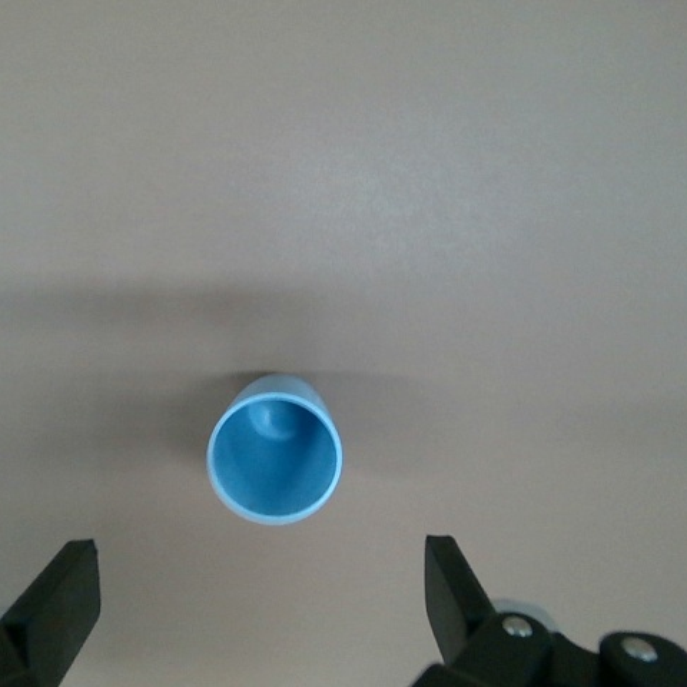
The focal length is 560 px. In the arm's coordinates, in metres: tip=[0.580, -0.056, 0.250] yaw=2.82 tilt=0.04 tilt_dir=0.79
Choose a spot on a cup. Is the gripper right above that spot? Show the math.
Cup: at (274, 454)
Spot straight below the gripper: (286, 380)
Gap right in the picture ≈ -0.010 m
Gap up in the picture ≈ -0.053 m
Picture right, in the arm's axes = (cos(yaw), sin(yaw)) = (cos(2.82), sin(2.82)) = (-0.949, 0.316)
Picture up, in the arm's axes = (-sin(yaw), cos(yaw)) = (-0.316, -0.949)
Move = gap right × picture right + gap up × picture up = -0.010 × (-0.949, 0.316) + (-0.053) × (-0.316, -0.949) = (0.026, 0.047) m
Target = tip + move = (0.580, -0.056) + (0.026, 0.047) = (0.606, -0.009) m
Length of the move = √(0.026² + 0.047²) = 0.054 m
Lined up (within 0.02 m)? 0.054 ≥ 0.02, so no
